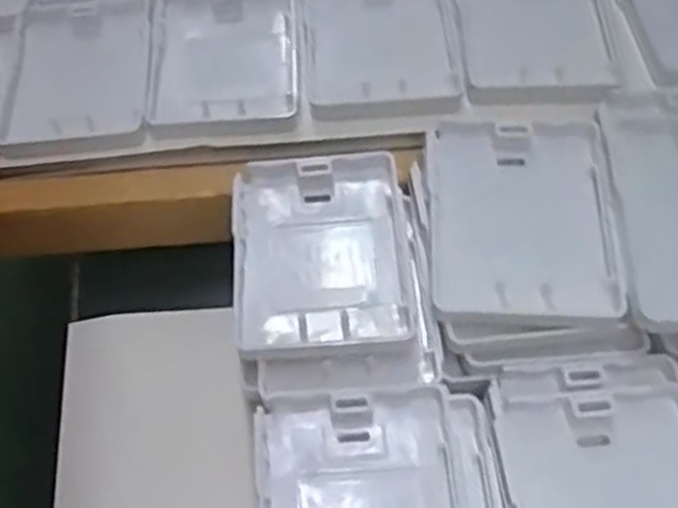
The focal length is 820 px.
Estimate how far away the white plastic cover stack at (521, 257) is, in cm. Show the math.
Opposite edges: (535, 122), (535, 356)
Real span: about 8.8 cm
Span in pixels = 356 - 122 = 234 px
Distance = focal length * real span / span in pixels = 820 * 8.8 / 234 = 30.8 cm
